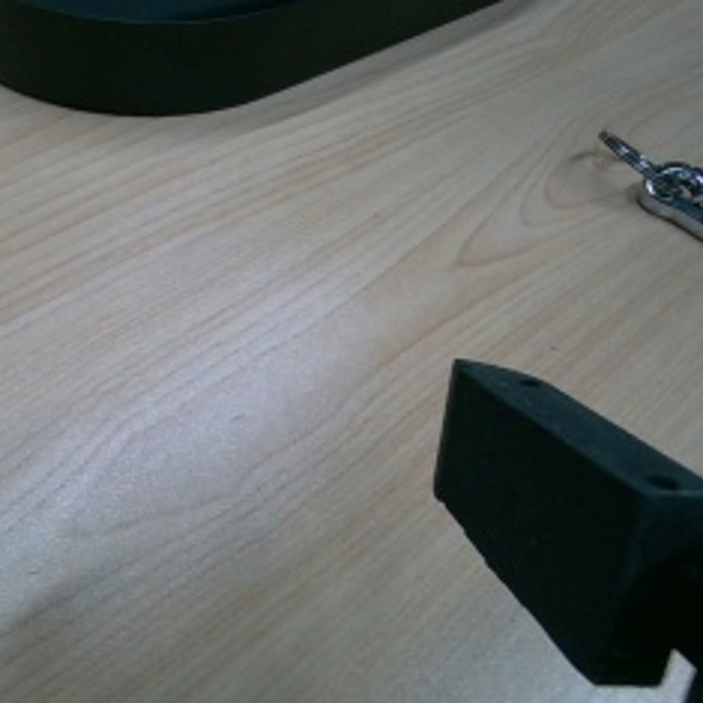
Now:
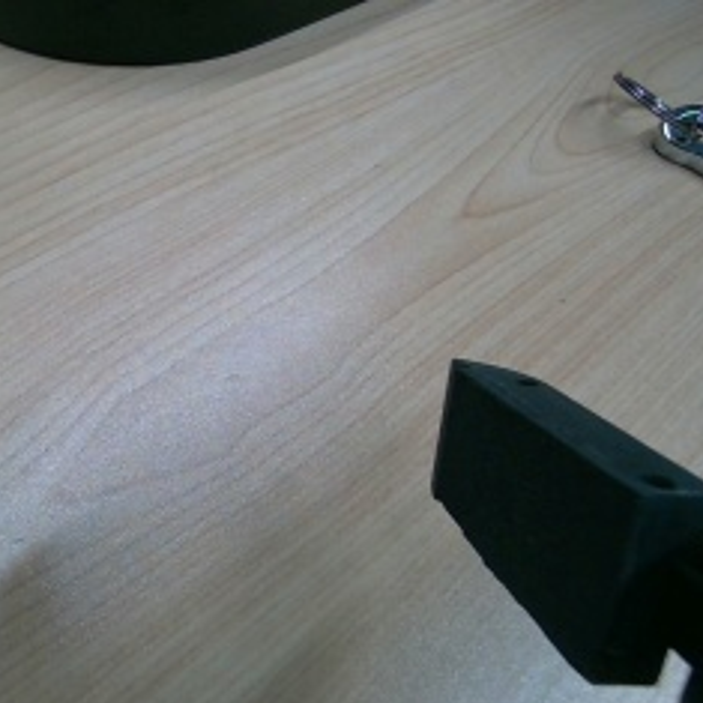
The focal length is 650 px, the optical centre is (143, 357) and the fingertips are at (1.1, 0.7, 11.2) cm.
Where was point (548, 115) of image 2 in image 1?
[538, 168]
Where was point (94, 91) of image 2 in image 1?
[107, 139]
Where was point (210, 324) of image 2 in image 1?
[217, 366]
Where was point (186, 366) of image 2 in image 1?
[195, 406]
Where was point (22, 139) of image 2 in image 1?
[39, 185]
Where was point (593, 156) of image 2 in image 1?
[581, 209]
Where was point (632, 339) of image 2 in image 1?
[619, 386]
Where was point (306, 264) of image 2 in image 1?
[309, 309]
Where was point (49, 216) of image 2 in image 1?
[64, 260]
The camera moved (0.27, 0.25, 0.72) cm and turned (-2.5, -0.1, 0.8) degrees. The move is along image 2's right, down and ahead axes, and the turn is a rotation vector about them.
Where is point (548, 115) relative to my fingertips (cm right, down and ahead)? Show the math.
In image 1: (538, 168)
Lens distortion: small
Corrected for the turn = (538, 168) rotated by (2.5, 0.1, -0.8) degrees = (542, 131)
Parallax in y = 131 - 115 = 16 px
Pixels from centre = 131 - 357 = -226 px
Depth = (focal length * move down - pixels from centre * move ahead) / parallax = (650 * 0.25 - (-226) * 0.72) / 16 = (162.5 - (-162.72)) / 16 = 325.22 / 16 = 20.3 cm
Right of the camera: about 12.8 cm
Down from the camera: about -7.7 cm
From the fingertips = (right, down, depth) - fingertips = (12.8, -7.7, 20.3) - (1.1, 0.7, 11.2) = (11.7, -8.4, 9.1) cm
Between the fingers? no
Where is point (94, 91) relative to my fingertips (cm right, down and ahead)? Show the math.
In image 1: (107, 139)
Lens distortion: small
Corrected for the turn = (107, 139) rotated by (2.5, 0.1, -0.8) degrees = (104, 108)
Parallax in y = 108 - 91 = 17 px
Pixels from centre = 108 - 357 = -249 px
Depth = (focal length * move down - pixels from centre * move ahead) / parallax = (650 * 0.25 - (-249) * 0.72) / 17 = (162.5 - (-179.28)) / 17 = 341.78 / 17 = 20.1 cm
Right of the camera = (x - centre x) * depth / focal length = (94 - 143) * 20.1 / 650 = -1.5 cm
Down from the camera = (y - centre y) * depth / focal length = (91 - 357) * 20.1 / 650 = -8.2 cm
From the fingertips = (right, down, depth) - fingertips = (-1.5, -8.2, 20.1) - (1.1, 0.7, 11.2) = (-2.6, -8.9, 8.9) cm
Between the fingers? no
